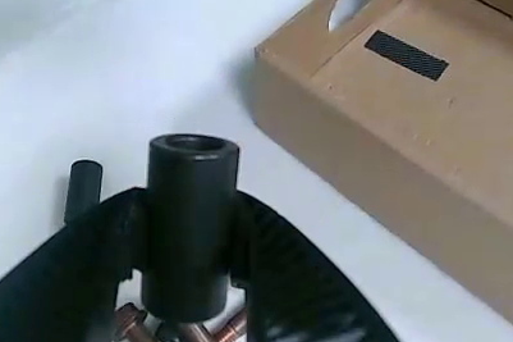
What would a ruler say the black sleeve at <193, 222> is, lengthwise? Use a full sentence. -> The object referred to as the black sleeve at <193, 222> is roughly 44 mm long.
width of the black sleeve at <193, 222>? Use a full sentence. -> Side to side, the width of the black sleeve at <193, 222> is about 19 mm.
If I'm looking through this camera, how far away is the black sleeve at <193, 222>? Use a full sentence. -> The photo places the black sleeve at <193, 222> at a depth of 126 mm.
